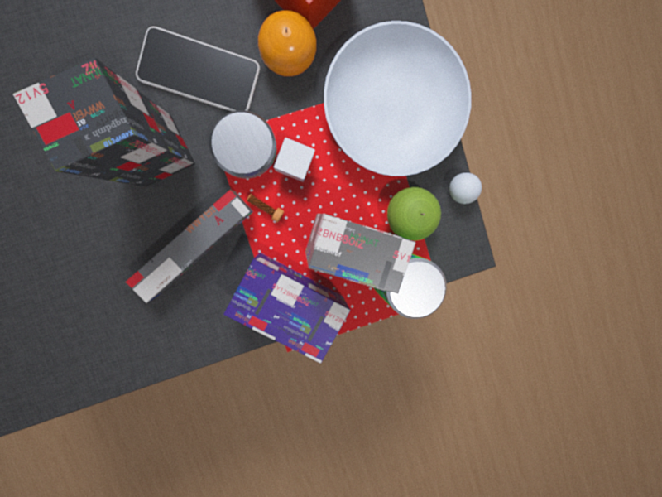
The camera depth at the box @ (189, 246) is 0.497 metres.
The camera depth at the can @ (242, 144) is 0.499 metres.
The camera depth at the bolt @ (266, 208) is 0.530 metres.
The camera depth at the surface at (211, 89) is 0.515 metres.
The camera depth at the surface at (345, 167) is 0.548 metres.
The camera depth at the surface at (103, 173) is 0.391 metres.
